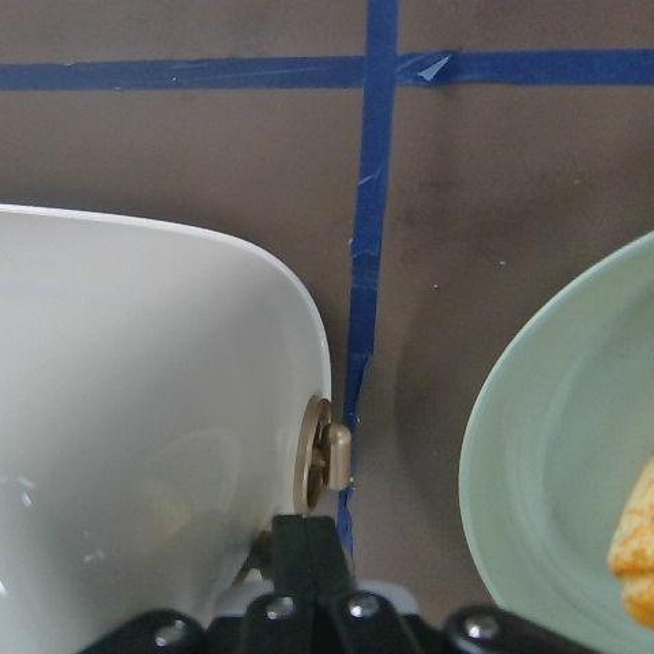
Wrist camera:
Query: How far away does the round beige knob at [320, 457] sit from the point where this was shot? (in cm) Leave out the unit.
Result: 20.9
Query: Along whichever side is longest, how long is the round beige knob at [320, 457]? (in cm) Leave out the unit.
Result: 3.3
